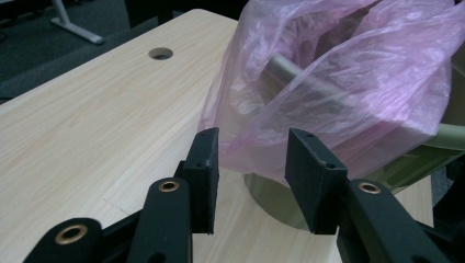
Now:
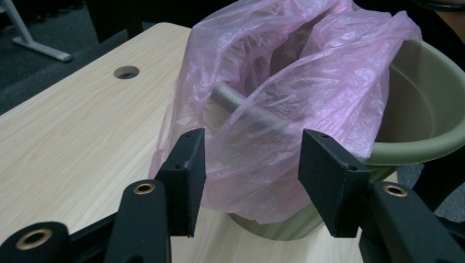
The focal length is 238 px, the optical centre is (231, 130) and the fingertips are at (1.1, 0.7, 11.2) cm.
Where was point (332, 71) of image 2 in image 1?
[397, 49]
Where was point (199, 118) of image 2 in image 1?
[253, 86]
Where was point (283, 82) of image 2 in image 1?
[347, 53]
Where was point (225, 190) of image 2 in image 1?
[275, 156]
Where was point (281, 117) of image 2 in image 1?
[341, 88]
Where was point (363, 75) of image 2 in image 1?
[431, 54]
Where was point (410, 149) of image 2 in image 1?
out of view
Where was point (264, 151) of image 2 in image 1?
[321, 120]
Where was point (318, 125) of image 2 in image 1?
[382, 97]
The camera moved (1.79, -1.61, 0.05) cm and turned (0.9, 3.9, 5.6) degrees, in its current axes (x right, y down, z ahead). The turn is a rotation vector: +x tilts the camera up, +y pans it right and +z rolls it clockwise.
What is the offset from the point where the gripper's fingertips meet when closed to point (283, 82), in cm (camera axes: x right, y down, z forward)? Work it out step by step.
Match in image 1: (347, 53)
Lens distortion: small
Corrected for the turn = (347, 53) rotated by (-0.9, -3.9, -5.6) degrees = (320, 49)
Shift in x = 320 - 283 = 37 px
Pixels from centre = 320 - 231 = 89 px
Depth = (focal length * move right - pixels from centre * move ahead) / shift = (238 * 1.79 - 89 * 0.05) / 37 = (426.02 - 4.45) / 37 = 421.57 / 37 = 11.4 cm
Right of the camera = (x - centre x) * depth / focal length = (283 - 231) * 11.4 / 238 = 2.5 cm
Down from the camera = (y - centre y) * depth / focal length = (82 - 130) * 11.4 / 238 = -2.3 cm
Offset = (right, down, depth) - fingertips = (2.5, -2.3, 11.4) - (1.1, 0.7, 11.2) = (1.4, -3.0, 0.2) cm
Would the fingertips close on that exact spot? no
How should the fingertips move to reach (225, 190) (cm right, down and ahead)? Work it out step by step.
Match in image 1: (275, 156)
Lens distortion: small
Corrected for the turn = (275, 156) rotated by (-0.9, -3.9, -5.6) degrees = (261, 156)
Shift in x = 261 - 225 = 36 px
Pixels from centre = 261 - 231 = 30 px
Depth = (focal length * move right - pixels from centre * move ahead) / shift = (238 * 1.79 - 30 * 0.05) / 36 = (426.02 - 1.5) / 36 = 424.52 / 36 = 11.8 cm
Right of the camera = (x - centre x) * depth / focal length = (225 - 231) * 11.8 / 238 = -0.3 cm
Down from the camera = (y - centre y) * depth / focal length = (190 - 130) * 11.8 / 238 = 3.0 cm
Offset = (right, down, depth) - fingertips = (-0.3, 3.0, 11.8) - (1.1, 0.7, 11.2) = (-1.4, 2.3, 0.6) cm
Would the fingertips close on that exact spot? no
